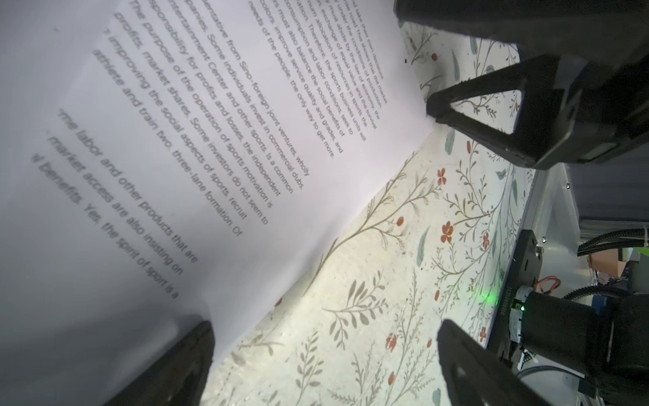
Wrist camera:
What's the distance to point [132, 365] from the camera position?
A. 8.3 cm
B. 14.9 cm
A
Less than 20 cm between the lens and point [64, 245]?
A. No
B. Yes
B
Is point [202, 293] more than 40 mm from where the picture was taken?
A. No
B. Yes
B
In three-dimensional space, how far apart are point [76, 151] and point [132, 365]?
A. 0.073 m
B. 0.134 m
A
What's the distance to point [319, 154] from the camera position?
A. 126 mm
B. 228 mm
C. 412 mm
A
